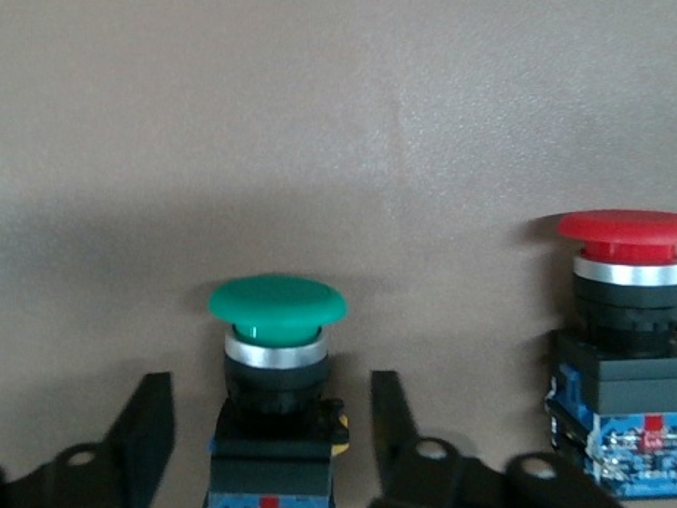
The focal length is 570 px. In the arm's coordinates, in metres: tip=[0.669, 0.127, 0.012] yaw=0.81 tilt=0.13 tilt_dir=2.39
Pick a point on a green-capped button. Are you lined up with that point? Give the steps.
Green-capped button: pixel (275, 302)
Spot straight below the gripper: (270, 398)
Offset right in the image ~ 0.003 m
Offset up in the image ~ 0.029 m
Image right, in the arm's axes = (cos(yaw), sin(yaw)) = (cos(0.81), sin(0.81)) = (0.689, 0.724)
Image up, in the arm's axes = (-sin(yaw), cos(yaw)) = (-0.724, 0.689)
Move = offset right * image right + offset up * image up = 0.003 * (0.689, 0.724) + 0.029 * (-0.724, 0.689) = (-0.019, 0.022) m
New position = tip + move = (0.669, 0.127) + (-0.019, 0.022) = (0.650, 0.149) m
Length of the move = sqrt((-0.019)**2 + 0.022**2) = 0.029 m
Lined up (within 0.02 m)? 0.029 >= 0.02, so no
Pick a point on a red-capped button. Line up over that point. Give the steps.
Red-capped button: pixel (633, 228)
Spot straight below the gripper: (270, 398)
Offset right in the image ~ 0.101 m
Offset up in the image ~ 0.048 m
Image right, in the arm's axes = (cos(yaw), sin(yaw)) = (cos(0.81), sin(0.81)) = (0.689, 0.724)
Image up, in the arm's axes = (-sin(yaw), cos(yaw)) = (-0.724, 0.689)
Move = offset right * image right + offset up * image up = 0.101 * (0.689, 0.724) + 0.048 * (-0.724, 0.689) = (0.035, 0.106) m
New position = tip + move = (0.669, 0.127) + (0.035, 0.106) = (0.704, 0.233) m
Length of the move = sqrt(0.035**2 + 0.106**2) = 0.112 m
Lined up already (within 0.02 m)? 0.112 >= 0.02, so no
